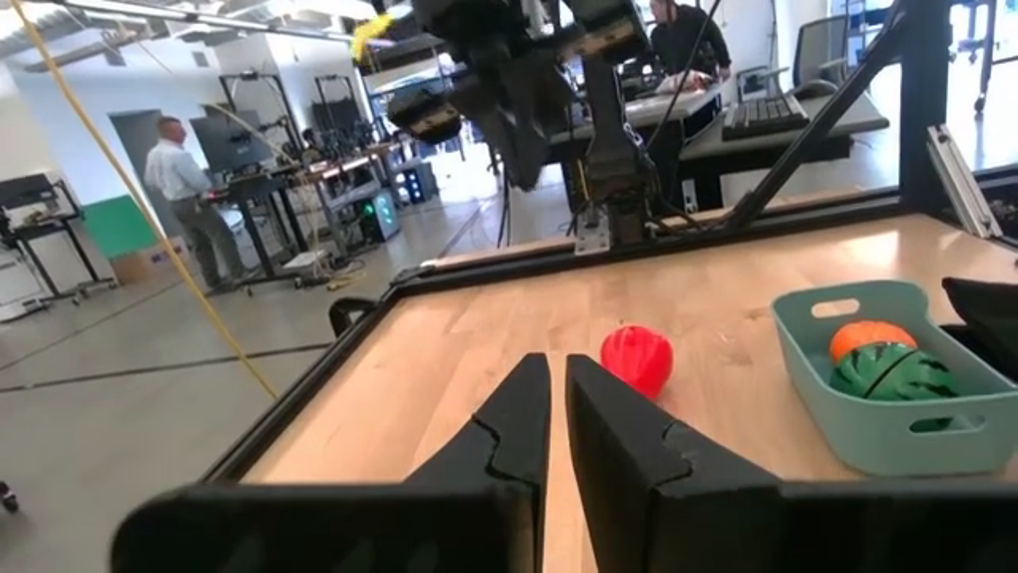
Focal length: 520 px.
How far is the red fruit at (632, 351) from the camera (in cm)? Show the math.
Physical size: about 5.7 cm
Opposite edges: (609, 335), (668, 376)
Size in pixels = sqrt((668 - 609)^2 + (376 - 335)^2) = 72 px
Depth = focal length * physical size / size in pixels = 520 * 5.7 / 72 = 41.2 cm
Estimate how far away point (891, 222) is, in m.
0.647
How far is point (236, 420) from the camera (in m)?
2.535
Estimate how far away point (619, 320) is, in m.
0.574
